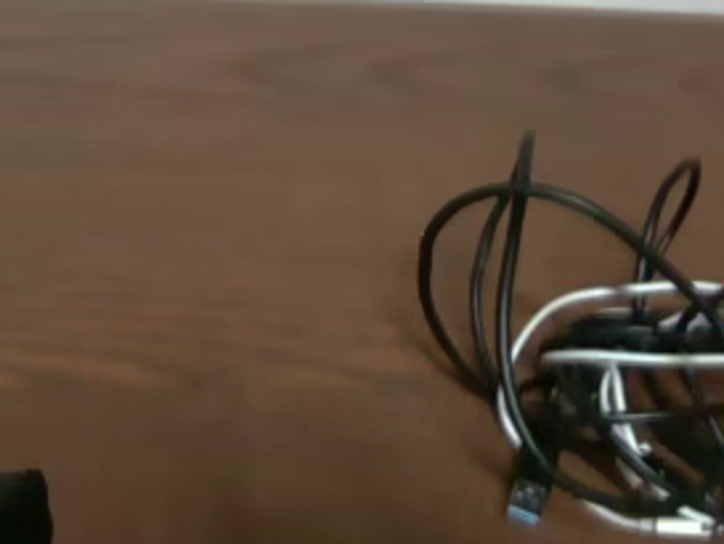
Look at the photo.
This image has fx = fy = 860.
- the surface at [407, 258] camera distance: 16.5 inches
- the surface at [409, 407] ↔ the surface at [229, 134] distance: 8.3 inches
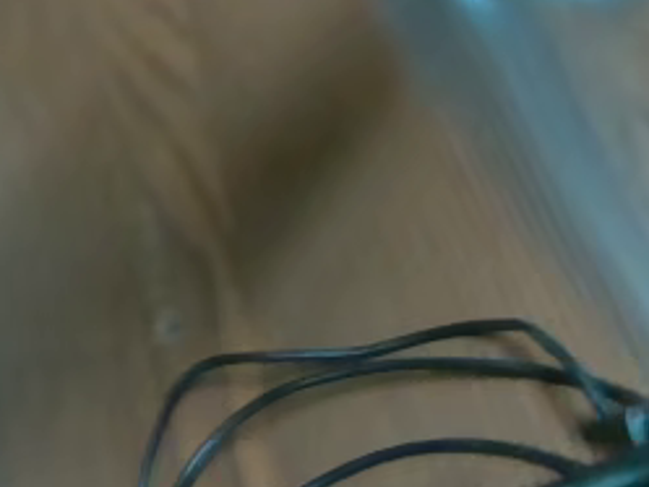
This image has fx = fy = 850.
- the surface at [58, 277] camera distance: 17.1 inches
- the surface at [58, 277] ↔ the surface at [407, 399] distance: 8.1 inches
